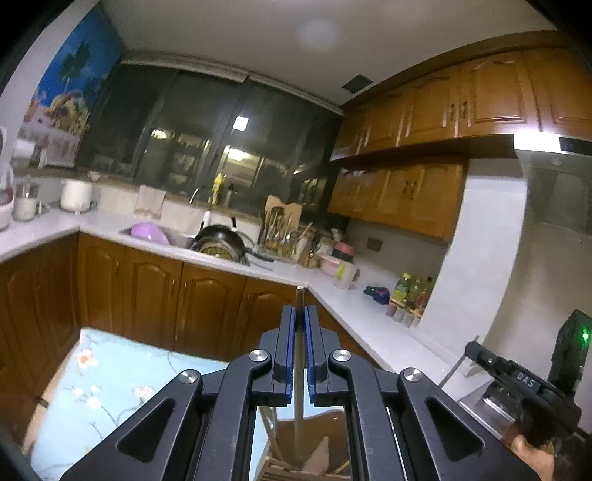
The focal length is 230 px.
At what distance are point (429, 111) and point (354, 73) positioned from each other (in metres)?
0.744

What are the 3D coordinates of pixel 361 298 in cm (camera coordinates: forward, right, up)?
(134.2, 37.9, -27.6)

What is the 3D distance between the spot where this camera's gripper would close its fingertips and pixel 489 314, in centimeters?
89.2

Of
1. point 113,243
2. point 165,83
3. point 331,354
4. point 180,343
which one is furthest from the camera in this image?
point 165,83

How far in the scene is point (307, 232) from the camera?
5.717 ft

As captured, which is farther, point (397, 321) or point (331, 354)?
point (397, 321)

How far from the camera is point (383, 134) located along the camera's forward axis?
1215 millimetres

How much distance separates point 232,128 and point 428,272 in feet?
5.891

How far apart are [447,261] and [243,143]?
5.506 feet

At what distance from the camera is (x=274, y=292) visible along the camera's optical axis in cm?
127.7

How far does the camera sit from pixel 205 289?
1141mm

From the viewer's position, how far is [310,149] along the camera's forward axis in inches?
74.70

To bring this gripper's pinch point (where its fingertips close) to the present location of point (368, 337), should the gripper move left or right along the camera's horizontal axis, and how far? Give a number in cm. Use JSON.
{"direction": "right", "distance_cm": 25.9}

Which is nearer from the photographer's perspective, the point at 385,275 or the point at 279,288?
the point at 279,288

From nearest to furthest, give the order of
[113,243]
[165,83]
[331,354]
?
[331,354]
[113,243]
[165,83]

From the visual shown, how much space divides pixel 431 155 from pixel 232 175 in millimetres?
1440

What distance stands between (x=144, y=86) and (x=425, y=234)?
2391 millimetres

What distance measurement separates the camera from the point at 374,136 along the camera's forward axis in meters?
1.304

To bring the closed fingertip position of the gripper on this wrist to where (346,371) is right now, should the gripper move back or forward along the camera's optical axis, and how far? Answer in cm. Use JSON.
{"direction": "back", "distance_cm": 6.1}

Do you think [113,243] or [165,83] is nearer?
[113,243]

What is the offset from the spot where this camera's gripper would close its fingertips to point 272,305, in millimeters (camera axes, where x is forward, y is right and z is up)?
(1158, -154, -264)

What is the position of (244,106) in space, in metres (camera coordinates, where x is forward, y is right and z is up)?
(1.618, -0.466, 1.240)

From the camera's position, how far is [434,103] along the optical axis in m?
0.820

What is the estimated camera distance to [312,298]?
123.7 centimetres

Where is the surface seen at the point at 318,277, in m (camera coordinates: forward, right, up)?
(1.528, 0.126, -0.163)

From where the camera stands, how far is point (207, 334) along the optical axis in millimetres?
1198

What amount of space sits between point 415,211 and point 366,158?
62.0cm
